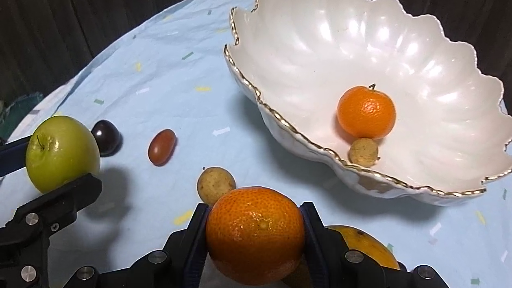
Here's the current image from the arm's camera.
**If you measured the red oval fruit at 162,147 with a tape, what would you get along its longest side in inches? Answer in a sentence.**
Along its longest axis, the red oval fruit at 162,147 measures 1.2 in.

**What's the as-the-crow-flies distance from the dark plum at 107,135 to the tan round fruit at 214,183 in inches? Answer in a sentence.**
The tan round fruit at 214,183 lies at a distance from the dark plum at 107,135 of about 4.1 in.

